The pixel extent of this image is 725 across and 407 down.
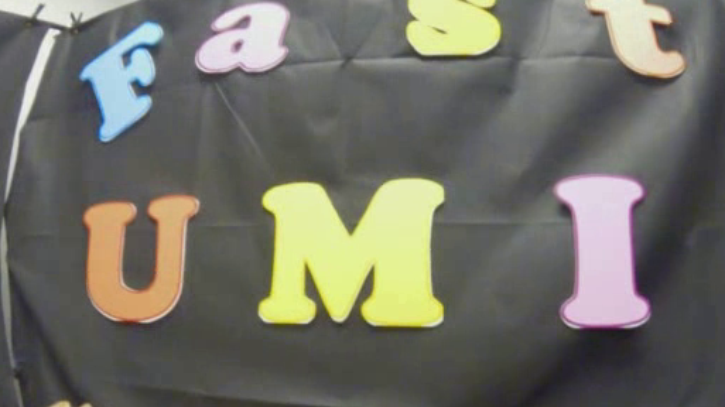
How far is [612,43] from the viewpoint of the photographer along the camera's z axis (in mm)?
818

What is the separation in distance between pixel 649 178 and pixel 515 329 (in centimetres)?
41.0

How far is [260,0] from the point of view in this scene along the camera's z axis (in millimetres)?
1023

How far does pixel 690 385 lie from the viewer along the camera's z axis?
582mm

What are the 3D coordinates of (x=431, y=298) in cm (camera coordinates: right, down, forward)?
(12.2, 18.8, 76.9)

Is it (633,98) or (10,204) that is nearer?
(633,98)

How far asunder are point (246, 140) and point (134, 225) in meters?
0.318

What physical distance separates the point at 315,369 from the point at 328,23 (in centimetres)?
84.1

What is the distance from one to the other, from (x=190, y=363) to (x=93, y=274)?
1.078ft

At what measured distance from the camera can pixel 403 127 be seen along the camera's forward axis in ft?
2.857

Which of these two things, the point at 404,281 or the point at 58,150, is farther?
the point at 58,150

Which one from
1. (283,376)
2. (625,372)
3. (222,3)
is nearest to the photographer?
(625,372)

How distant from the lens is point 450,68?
2.881 ft

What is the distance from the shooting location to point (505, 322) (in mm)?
716

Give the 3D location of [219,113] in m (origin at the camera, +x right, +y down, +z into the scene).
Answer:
(-0.308, -0.237, 0.950)

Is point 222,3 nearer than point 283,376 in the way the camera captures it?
No

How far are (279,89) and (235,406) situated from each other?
2.439ft

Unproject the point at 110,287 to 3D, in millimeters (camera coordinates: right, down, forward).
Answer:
(-556, 176, 873)

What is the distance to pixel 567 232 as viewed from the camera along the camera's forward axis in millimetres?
736

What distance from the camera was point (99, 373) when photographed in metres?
0.831

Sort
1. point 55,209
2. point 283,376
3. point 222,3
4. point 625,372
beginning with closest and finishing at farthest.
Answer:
point 625,372, point 283,376, point 55,209, point 222,3

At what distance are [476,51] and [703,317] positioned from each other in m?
0.723

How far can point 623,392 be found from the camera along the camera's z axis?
0.618 metres
